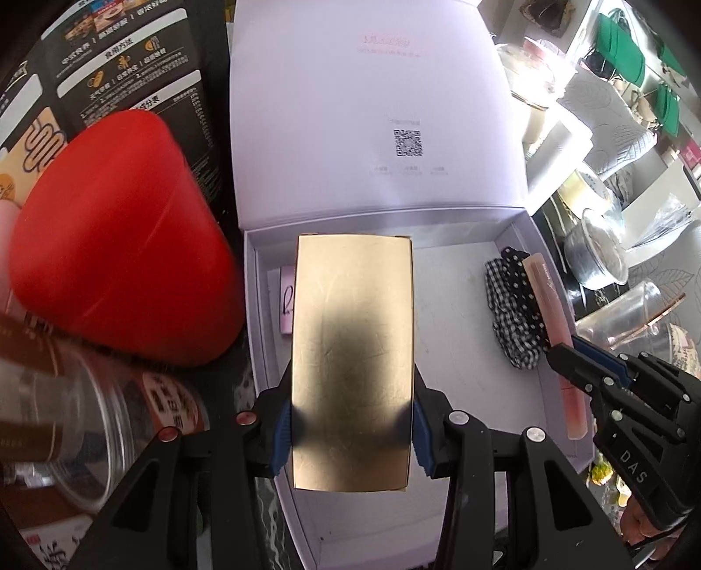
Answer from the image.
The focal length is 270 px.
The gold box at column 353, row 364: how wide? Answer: approx. 4.4 centimetres
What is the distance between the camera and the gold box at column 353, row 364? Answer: approx. 9.2 centimetres
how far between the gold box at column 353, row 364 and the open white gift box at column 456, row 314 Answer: approx. 14.1 centimetres
